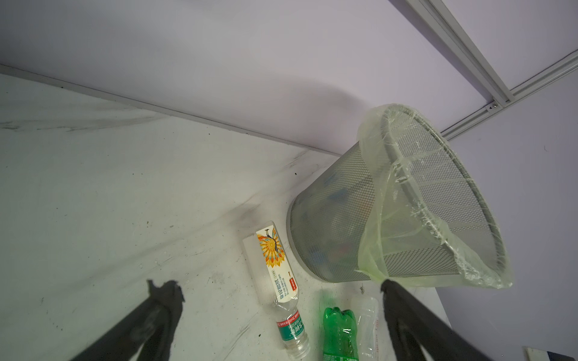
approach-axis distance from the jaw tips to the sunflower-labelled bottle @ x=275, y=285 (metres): 0.156
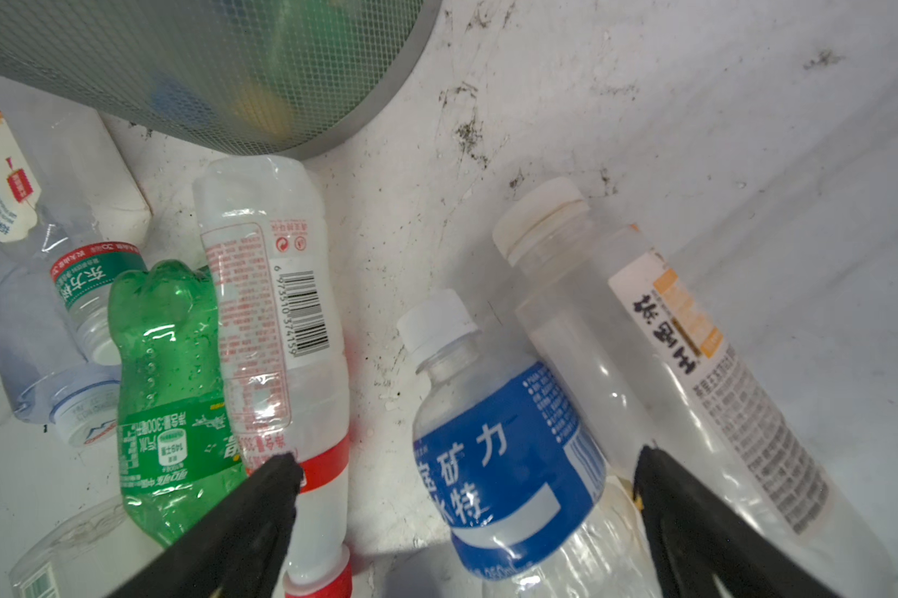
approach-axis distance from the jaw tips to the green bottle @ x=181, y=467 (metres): 0.046
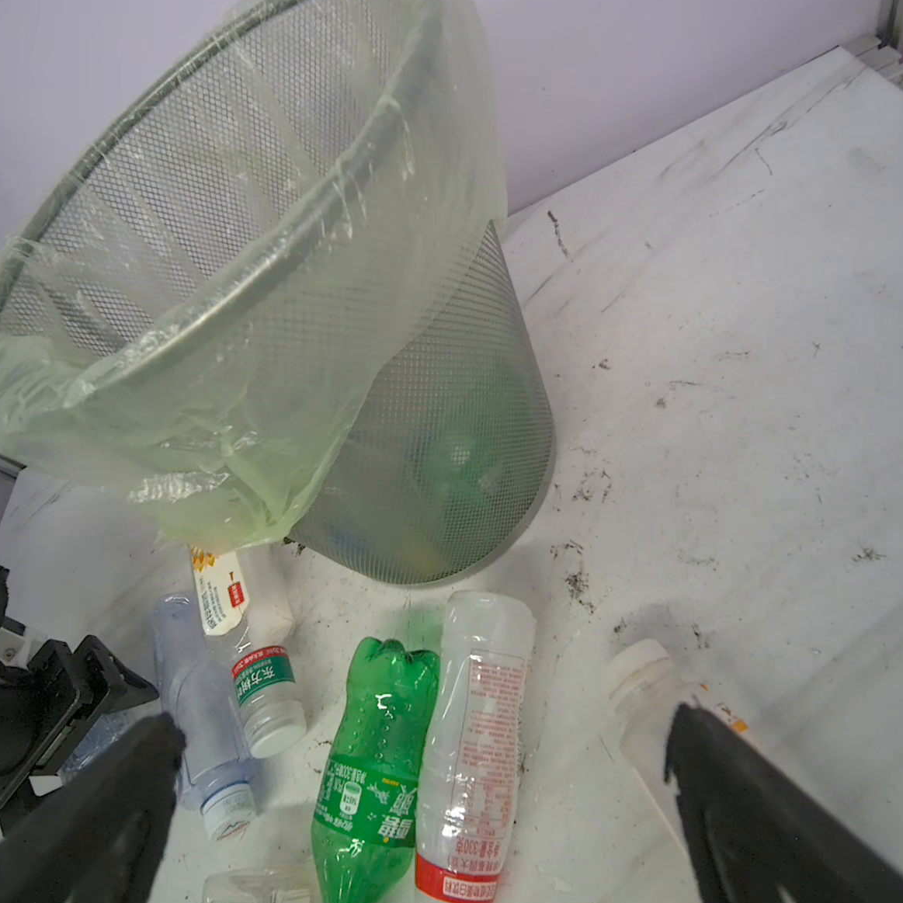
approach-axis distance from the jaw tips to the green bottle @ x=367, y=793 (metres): 0.117
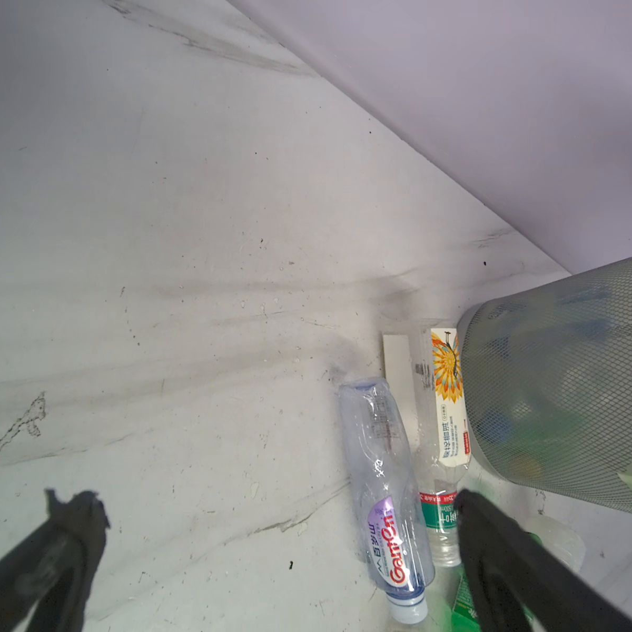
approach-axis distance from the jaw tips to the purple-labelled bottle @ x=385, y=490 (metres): 0.133
